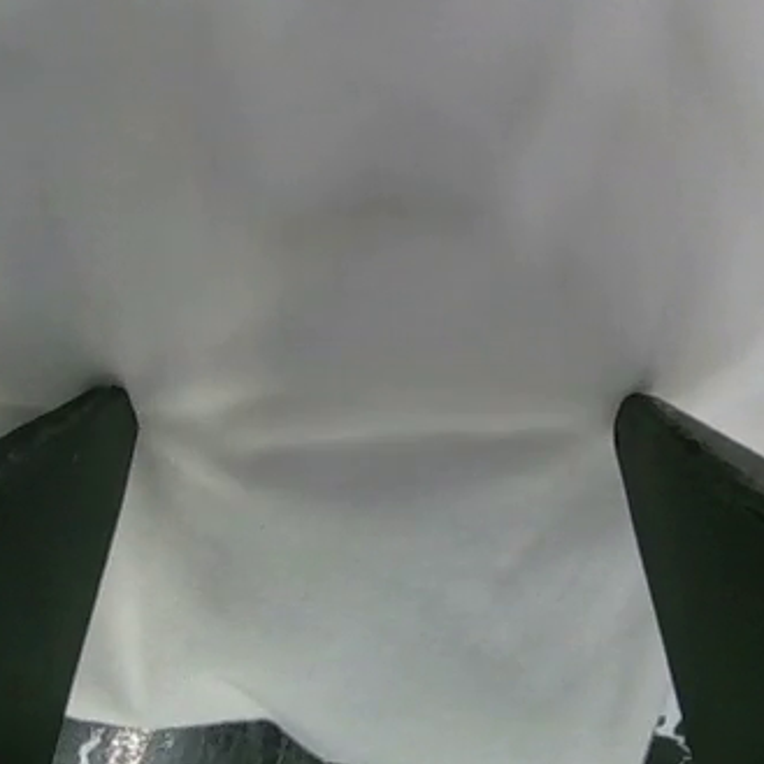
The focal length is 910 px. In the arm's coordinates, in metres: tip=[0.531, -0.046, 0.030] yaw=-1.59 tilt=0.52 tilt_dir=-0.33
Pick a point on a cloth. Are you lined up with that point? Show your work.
Cloth: at (395, 98)
Where the gripper would land: (368, 409)
Gap right in the image ≈ 0.004 m
Gap up in the image ≈ 0.051 m
Image right, in the arm's axes = (cos(yaw), sin(yaw)) = (cos(-1.59), sin(-1.59)) = (-0.019, -1.000)
Image up, in the arm's axes = (-sin(yaw), cos(yaw)) = (1.000, -0.019)
Move = gap right × image right + gap up × image up = 0.004 × (-0.019, -1.000) + 0.051 × (1.000, -0.019) = (0.051, -0.005) m
Goal = tip + move = (0.531, -0.046) + (0.051, -0.005) = (0.582, -0.051) m
Distance to move = √(0.051² + (-0.005)²) = 0.051 m
Lined up (within 0.02 m)? 0.051 ≥ 0.02, so no
